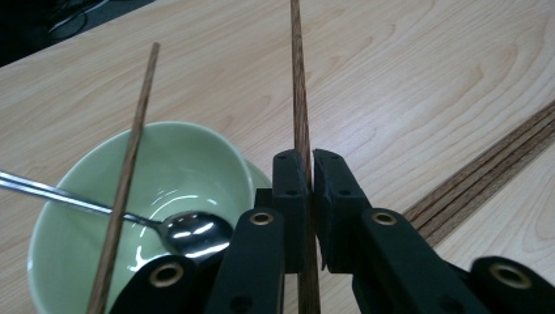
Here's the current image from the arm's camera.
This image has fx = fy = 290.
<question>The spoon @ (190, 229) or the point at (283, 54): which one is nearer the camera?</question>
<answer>the spoon @ (190, 229)</answer>
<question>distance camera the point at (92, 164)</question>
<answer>17.5 cm</answer>
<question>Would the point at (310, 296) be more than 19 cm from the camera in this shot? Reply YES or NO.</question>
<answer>NO</answer>
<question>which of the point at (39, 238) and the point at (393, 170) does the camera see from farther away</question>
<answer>the point at (393, 170)</answer>
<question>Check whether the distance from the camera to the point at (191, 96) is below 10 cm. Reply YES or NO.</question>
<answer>NO</answer>
